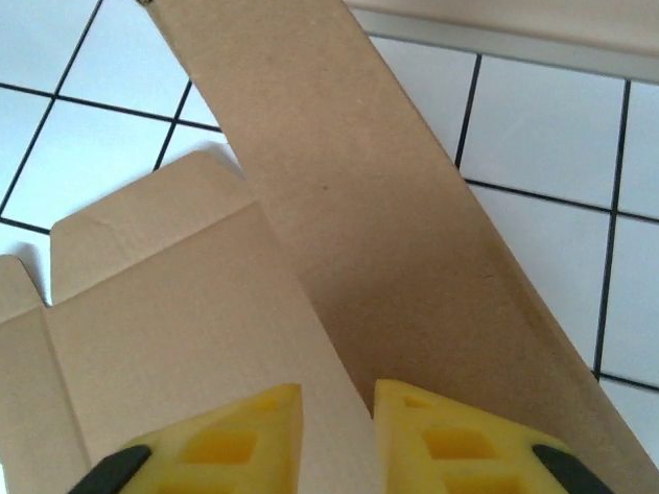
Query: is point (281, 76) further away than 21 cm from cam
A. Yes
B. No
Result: B
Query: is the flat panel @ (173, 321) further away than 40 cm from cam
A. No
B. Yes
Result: A
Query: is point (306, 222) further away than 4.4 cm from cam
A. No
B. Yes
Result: B
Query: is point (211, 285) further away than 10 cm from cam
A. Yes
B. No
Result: A
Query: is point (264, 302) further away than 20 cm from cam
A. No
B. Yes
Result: B
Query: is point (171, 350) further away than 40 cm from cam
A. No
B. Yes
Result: A
